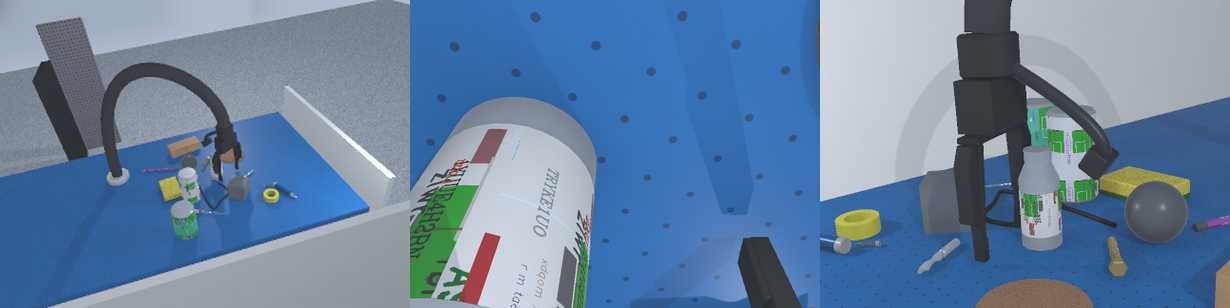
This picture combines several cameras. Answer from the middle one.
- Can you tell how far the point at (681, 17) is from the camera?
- Looks like 9.6cm.
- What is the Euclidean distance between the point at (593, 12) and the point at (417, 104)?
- The distance is about 5.7cm.
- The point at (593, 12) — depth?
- Roughly 9.6cm.
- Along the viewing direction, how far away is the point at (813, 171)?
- Depth: 12.4cm.
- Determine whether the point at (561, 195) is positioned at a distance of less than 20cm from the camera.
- yes
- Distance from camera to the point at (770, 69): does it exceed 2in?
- yes
